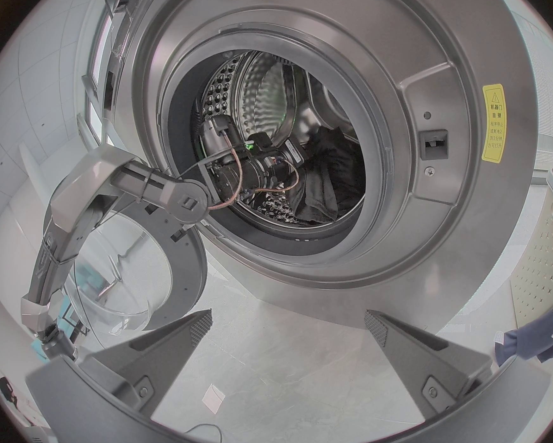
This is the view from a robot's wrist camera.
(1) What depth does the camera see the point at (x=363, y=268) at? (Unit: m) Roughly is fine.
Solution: 0.21 metres
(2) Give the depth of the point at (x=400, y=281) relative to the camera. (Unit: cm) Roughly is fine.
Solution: 18 centimetres
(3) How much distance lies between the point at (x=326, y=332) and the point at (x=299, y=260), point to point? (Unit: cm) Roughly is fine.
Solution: 32 centimetres
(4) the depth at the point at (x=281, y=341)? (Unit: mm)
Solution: 448 millimetres
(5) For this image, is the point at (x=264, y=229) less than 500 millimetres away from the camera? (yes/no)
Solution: yes
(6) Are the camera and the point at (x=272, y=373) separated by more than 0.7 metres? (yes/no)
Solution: no
